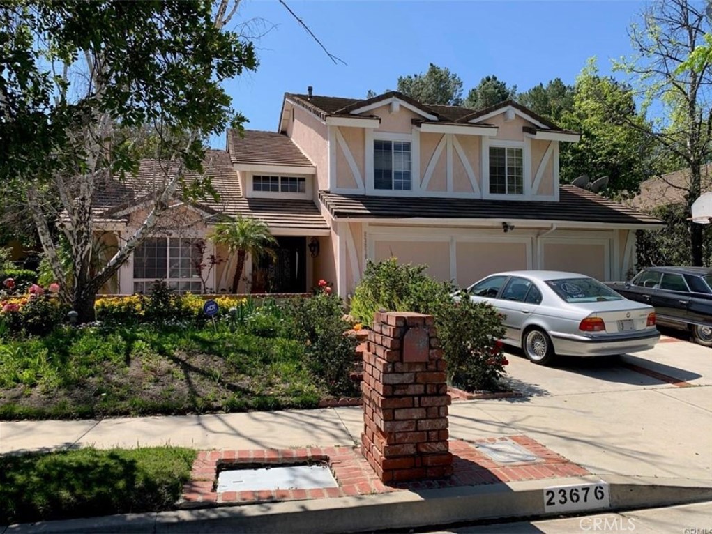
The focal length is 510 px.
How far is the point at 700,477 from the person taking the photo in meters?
4.64

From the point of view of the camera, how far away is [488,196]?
16450mm

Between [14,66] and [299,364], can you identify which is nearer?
[14,66]

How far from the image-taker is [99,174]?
11.2 metres

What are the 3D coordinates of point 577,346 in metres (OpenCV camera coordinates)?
(3.52, 1.27, 8.19)

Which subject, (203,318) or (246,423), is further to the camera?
(203,318)

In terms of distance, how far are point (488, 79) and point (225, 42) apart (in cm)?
4442

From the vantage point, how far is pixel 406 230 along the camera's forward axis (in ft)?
48.5

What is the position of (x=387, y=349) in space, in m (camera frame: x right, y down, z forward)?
(0.25, 0.67, 4.16)

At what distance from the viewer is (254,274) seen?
15.8 m

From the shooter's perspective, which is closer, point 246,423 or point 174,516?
point 174,516

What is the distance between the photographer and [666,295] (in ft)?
37.9

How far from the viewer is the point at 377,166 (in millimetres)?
15515

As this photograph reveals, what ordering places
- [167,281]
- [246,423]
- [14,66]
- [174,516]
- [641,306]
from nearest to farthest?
1. [174,516]
2. [14,66]
3. [246,423]
4. [641,306]
5. [167,281]

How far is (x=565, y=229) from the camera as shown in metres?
16.2

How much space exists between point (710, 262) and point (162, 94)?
1954 cm

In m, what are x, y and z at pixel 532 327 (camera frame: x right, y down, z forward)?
(3.12, 1.06, 9.08)

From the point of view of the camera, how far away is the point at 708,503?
4.38m

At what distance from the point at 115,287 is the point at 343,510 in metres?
12.5

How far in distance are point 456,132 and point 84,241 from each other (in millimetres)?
10821

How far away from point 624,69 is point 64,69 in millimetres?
17658

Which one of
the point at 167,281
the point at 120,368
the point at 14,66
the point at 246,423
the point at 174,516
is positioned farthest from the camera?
the point at 167,281

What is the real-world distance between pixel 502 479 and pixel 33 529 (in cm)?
346
